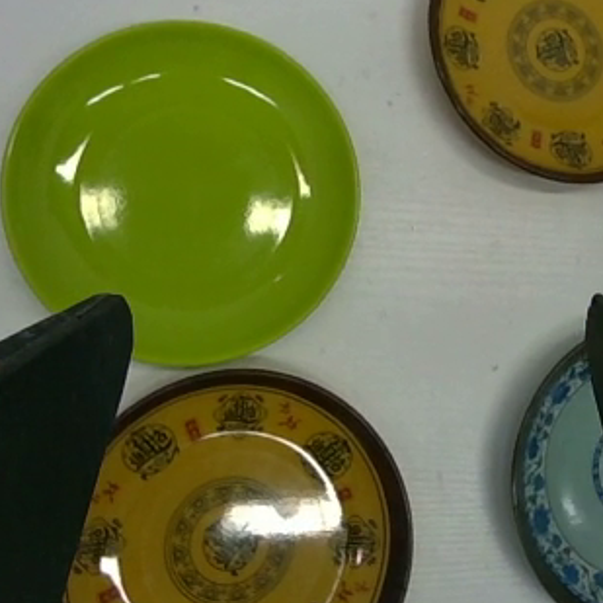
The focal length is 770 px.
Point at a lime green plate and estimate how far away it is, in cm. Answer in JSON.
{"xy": [182, 190], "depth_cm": 33.5}
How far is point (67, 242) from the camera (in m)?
0.317
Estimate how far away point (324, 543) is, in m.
0.332
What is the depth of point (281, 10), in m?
0.363
